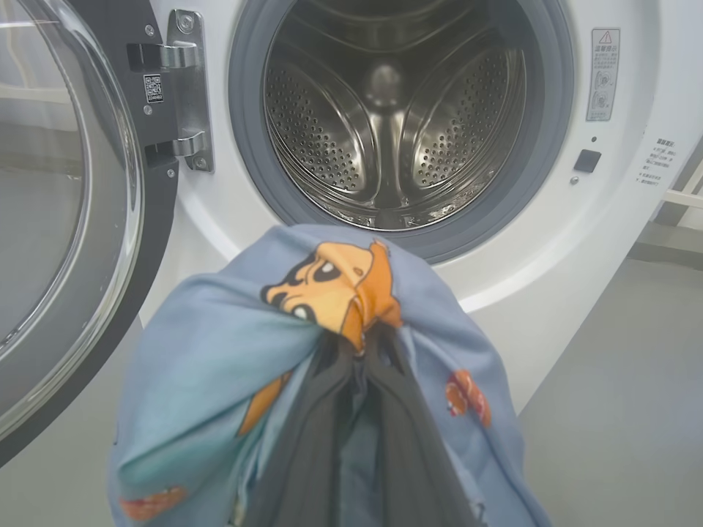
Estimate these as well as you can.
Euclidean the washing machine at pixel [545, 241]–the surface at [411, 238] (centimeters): 16.1
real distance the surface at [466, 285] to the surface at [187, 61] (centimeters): 38.7
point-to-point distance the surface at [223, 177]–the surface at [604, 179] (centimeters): 41.3
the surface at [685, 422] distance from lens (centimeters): 66.0
